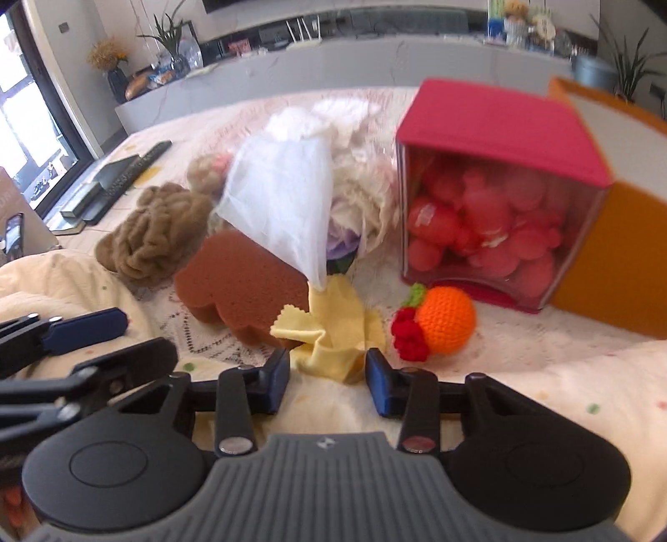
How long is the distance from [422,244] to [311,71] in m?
1.66

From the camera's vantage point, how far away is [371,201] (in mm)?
175

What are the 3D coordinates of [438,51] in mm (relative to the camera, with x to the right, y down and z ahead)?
(543, -1139, 1169)

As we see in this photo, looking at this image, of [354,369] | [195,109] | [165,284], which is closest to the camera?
[354,369]

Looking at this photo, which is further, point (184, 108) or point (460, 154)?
point (184, 108)

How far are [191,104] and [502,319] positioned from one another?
2.16 meters

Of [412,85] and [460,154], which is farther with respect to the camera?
[412,85]

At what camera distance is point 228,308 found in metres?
0.20

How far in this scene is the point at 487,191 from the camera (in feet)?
0.48

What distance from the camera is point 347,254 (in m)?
0.19

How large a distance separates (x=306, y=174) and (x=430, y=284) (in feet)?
0.37

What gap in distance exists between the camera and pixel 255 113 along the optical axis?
0.48 meters

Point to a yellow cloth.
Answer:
(334, 334)

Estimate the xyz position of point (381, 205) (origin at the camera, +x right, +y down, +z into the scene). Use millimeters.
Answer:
(30, -43, 173)

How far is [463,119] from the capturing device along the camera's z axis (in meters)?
0.14

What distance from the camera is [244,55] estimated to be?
4.899 ft

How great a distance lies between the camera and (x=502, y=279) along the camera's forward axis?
18.1 cm

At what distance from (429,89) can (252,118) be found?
380 mm
